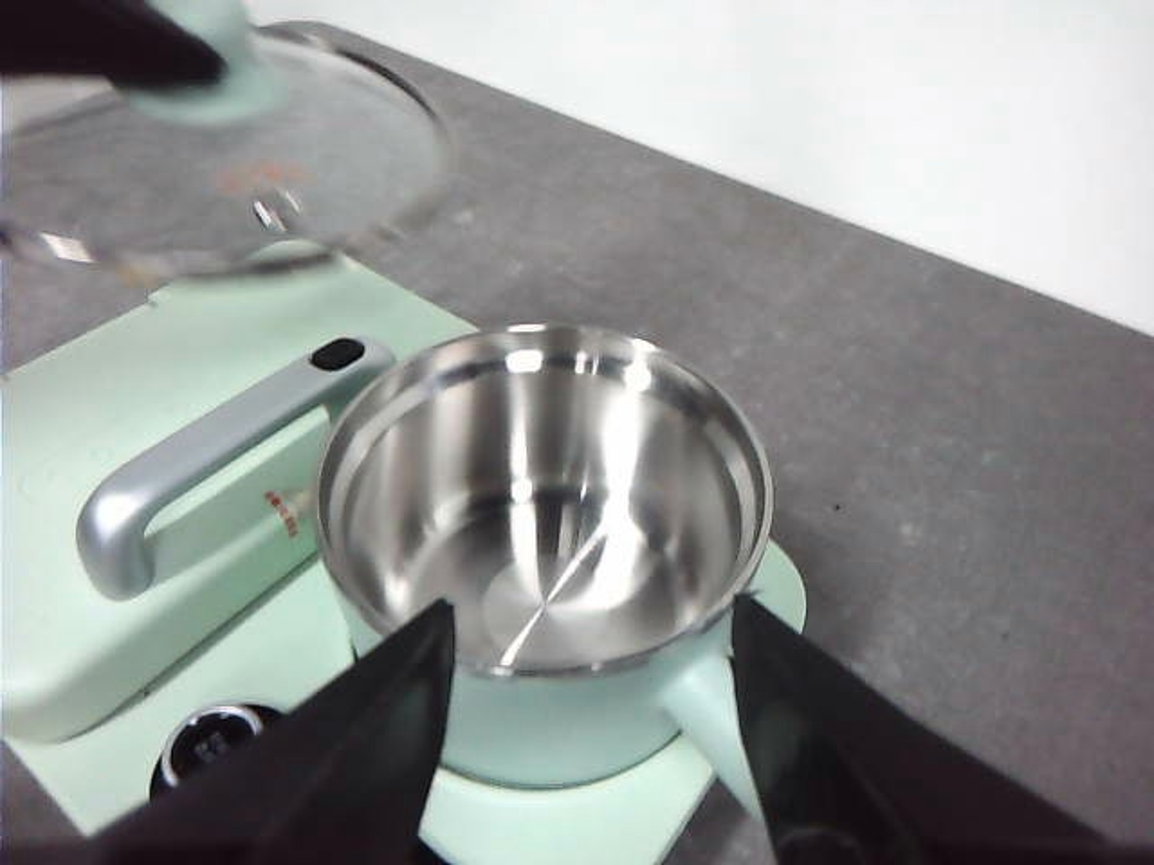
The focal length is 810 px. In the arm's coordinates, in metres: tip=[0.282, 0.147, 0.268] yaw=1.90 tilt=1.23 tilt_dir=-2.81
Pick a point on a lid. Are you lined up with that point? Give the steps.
Lid: pixel (127, 181)
Where the gripper would land if it went straight down: below the picture
Offset right in the picture ≈ -0.160 m
Offset up in the picture ≈ 0.193 m
Picture right, in the arm's axes = (cos(yaw), sin(yaw)) = (cos(1.90), sin(1.90)) = (-0.323, 0.946)
Picture up, in the arm's axes = (-sin(yaw), cos(yaw)) = (-0.946, -0.323)
Move = offset right × picture right + offset up × picture up = -0.160 × (-0.323, 0.946) + 0.193 × (-0.946, -0.323) = (-0.131, -0.214) m
New position = tip + move = (0.282, 0.147) + (-0.131, -0.214) = (0.151, -0.067) m
Distance to move = √((-0.131)² + (-0.214)²) = 0.251 m
Lined up (within 0.02 m)? 0.251 ≥ 0.02, so no
